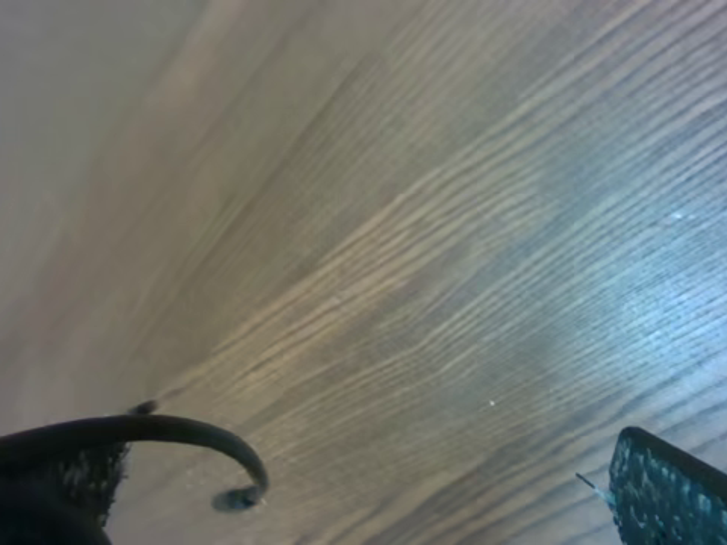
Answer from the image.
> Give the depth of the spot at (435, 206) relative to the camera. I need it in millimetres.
About 301 millimetres.
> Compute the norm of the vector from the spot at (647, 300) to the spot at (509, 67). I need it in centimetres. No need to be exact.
Approximately 15 centimetres.
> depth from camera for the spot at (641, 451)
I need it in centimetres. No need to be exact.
8 centimetres from the camera.
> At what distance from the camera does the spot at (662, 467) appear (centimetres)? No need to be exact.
The camera is 8 centimetres from the spot at (662, 467).
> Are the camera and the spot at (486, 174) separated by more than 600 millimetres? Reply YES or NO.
NO
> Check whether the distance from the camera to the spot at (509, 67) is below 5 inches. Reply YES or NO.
NO
